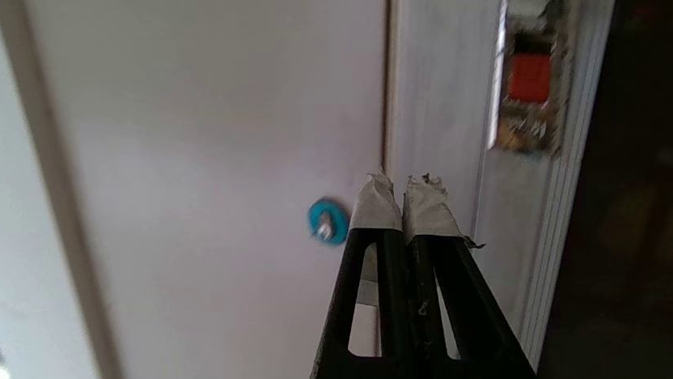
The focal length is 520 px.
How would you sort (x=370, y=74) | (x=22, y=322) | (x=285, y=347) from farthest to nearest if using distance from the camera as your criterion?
(x=22, y=322) > (x=285, y=347) > (x=370, y=74)

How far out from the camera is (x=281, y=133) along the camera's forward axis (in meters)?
0.518

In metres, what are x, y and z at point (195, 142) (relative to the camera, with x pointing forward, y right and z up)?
(0.586, -0.157, 0.052)

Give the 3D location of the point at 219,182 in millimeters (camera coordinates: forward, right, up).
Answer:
(588, -131, 7)

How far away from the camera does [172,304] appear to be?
0.723 metres

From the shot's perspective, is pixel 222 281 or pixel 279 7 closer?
pixel 279 7

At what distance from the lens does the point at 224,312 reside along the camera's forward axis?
0.667 meters

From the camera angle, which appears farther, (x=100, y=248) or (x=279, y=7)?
(x=100, y=248)

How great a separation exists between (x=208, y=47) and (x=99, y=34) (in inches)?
6.37

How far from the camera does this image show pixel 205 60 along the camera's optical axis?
0.536 metres

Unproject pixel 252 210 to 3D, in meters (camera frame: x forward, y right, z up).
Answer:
(0.577, -0.092, -0.024)

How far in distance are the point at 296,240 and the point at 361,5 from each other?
247mm

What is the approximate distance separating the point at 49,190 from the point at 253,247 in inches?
14.54

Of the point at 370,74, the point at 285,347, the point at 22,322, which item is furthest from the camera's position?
the point at 22,322

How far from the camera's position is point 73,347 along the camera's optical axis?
35.45 inches

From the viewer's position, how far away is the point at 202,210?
62.0cm

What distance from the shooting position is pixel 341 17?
0.443m

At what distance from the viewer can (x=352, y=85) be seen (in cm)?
46.1

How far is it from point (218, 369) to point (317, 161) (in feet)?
1.270

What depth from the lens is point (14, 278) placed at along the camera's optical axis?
0.934m

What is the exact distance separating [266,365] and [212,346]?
0.096 metres

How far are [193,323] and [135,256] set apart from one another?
0.124m
